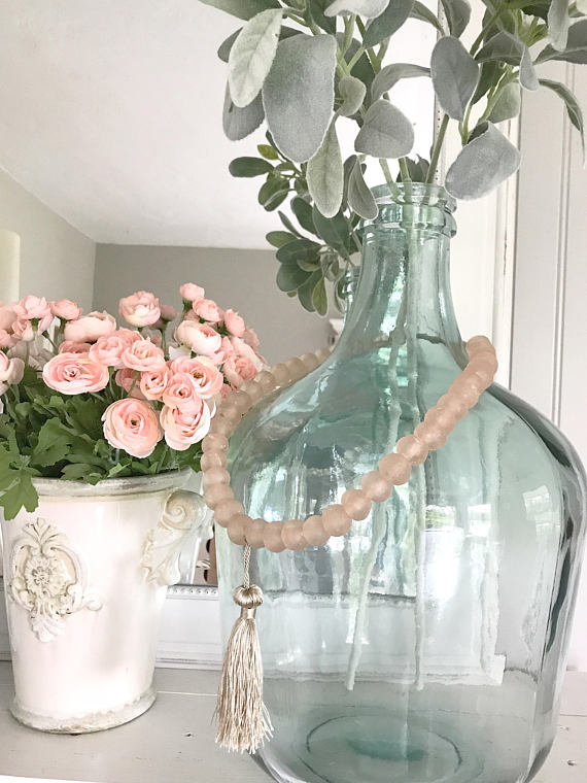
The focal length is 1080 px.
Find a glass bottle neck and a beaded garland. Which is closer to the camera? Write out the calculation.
Glass bottle neck: pixel (405, 277), depth ~ 81.2 cm
Beaded garland: pixel (370, 481), depth ~ 72.8 cm
Comparison: 72.8 < 81.2
Answer: beaded garland
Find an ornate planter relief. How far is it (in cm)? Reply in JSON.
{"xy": [48, 579], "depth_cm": 88.7}
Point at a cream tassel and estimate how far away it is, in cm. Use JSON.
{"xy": [243, 678], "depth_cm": 76.0}
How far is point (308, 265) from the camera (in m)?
1.047
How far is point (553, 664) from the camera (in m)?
0.801
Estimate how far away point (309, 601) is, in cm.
78.8
